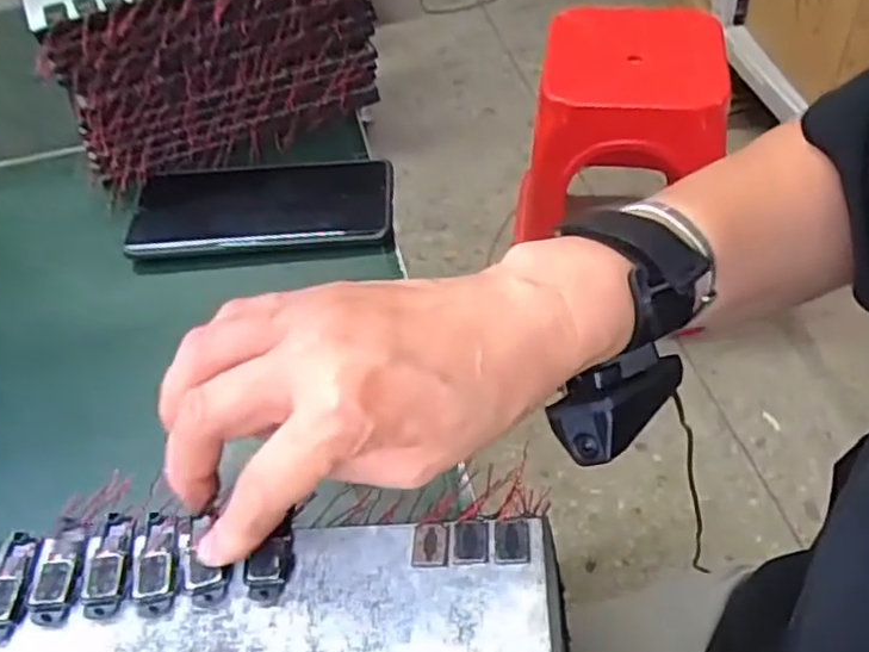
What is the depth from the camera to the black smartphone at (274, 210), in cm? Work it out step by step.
Edges: (130, 222), (393, 201)
Physical span parallel to the image plane ≈ 16.9 cm
Span in the image = √((393 − 130)² + (222 − 201)²) = 264 px
Focal length ≈ 750 px
Distance from the camera = focal length × physical span / span in the image = 750 × 16.9 / 264 = 48.0 cm
